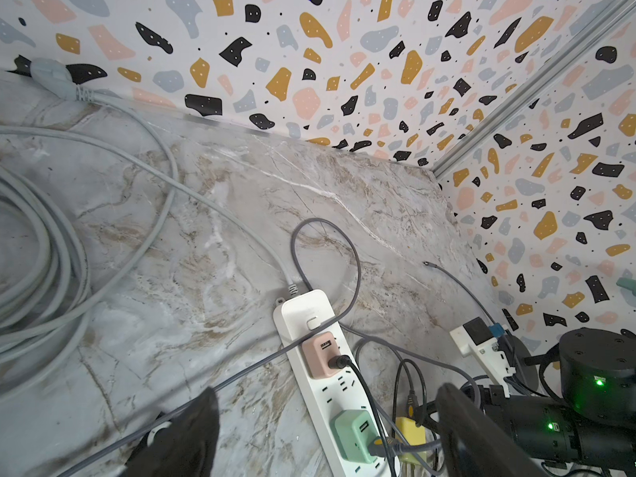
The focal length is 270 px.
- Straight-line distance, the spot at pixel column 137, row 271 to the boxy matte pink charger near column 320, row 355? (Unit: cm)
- 21.9 cm
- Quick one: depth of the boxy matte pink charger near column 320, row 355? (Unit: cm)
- 27.5 cm
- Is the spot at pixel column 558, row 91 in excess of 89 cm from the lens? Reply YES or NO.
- NO
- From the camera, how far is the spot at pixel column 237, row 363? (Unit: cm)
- 30.5 cm
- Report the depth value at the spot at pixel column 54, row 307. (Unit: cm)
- 24.7 cm
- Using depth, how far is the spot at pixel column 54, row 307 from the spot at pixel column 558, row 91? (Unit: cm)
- 93.6 cm
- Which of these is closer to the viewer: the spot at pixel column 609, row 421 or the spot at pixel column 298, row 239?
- The spot at pixel column 609, row 421
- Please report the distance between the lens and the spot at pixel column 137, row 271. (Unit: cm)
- 30.3 cm
